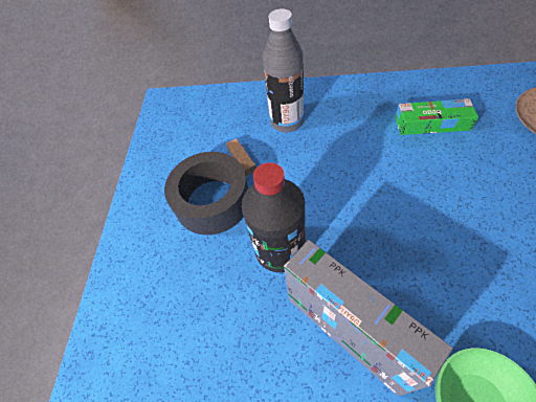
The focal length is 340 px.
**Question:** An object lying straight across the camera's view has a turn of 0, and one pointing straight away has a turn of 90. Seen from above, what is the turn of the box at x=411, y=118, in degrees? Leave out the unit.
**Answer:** 0

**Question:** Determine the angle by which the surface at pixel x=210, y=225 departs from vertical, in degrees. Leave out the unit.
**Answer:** 0

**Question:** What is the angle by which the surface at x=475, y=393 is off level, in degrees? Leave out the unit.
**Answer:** 0

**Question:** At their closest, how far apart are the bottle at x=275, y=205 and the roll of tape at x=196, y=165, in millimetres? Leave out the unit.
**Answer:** 39

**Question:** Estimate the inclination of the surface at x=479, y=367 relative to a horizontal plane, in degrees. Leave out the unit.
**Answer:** 40

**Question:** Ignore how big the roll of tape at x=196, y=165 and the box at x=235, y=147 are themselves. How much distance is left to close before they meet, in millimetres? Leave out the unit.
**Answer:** 8

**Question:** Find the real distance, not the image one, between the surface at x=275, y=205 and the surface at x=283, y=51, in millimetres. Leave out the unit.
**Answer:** 243

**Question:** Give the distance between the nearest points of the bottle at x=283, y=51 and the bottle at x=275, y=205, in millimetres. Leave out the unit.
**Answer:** 182

